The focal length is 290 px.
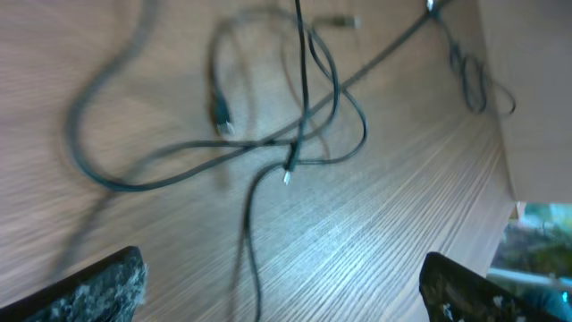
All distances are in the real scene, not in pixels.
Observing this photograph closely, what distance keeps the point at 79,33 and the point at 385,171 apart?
0.942 feet

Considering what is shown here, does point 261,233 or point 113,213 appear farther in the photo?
point 261,233

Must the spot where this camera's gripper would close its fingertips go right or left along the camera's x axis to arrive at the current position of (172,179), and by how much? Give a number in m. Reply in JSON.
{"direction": "left", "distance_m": 0.066}

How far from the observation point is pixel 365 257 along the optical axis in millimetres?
288

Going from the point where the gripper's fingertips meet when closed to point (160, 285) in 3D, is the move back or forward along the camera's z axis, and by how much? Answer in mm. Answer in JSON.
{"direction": "forward", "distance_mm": 68}

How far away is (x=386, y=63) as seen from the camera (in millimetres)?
336

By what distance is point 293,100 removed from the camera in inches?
9.35

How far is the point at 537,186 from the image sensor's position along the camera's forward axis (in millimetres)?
638

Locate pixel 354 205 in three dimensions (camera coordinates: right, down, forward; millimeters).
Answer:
(66, 42, 281)

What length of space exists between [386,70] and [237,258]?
267 millimetres

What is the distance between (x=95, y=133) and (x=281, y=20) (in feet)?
0.536

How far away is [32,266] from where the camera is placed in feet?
0.422

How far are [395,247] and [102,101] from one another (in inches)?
12.11

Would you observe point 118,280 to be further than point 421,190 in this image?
No

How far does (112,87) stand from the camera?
15.3 cm

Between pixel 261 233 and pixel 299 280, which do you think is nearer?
pixel 261 233

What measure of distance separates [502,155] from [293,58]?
62.4cm

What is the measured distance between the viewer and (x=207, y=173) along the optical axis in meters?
0.185

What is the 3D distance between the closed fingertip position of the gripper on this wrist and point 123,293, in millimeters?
48

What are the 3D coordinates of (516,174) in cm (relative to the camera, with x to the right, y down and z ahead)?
(52.5, 3.0, 65.6)

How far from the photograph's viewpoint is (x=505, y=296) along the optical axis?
0.211 ft

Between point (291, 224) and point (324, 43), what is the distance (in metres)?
0.166

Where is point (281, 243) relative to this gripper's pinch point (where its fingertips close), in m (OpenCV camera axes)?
(-0.003, 0.029, 0.126)

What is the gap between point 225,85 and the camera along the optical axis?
198mm

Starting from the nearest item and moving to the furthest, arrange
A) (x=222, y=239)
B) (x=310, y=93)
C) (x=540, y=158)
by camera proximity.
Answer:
(x=222, y=239), (x=310, y=93), (x=540, y=158)

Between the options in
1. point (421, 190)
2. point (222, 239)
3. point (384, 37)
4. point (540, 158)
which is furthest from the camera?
point (540, 158)

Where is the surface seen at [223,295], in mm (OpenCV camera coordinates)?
(-41, 87, 188)
